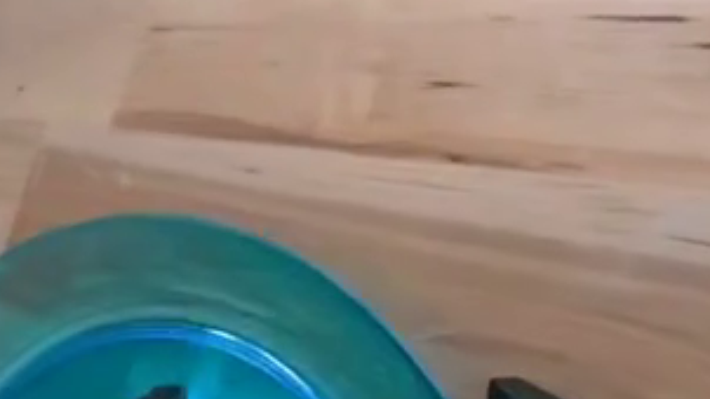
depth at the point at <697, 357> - 10 centimeters
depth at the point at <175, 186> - 14 centimeters
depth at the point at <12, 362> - 14 centimeters
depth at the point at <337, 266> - 12 centimeters
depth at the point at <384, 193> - 12 centimeters
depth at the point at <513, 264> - 11 centimeters
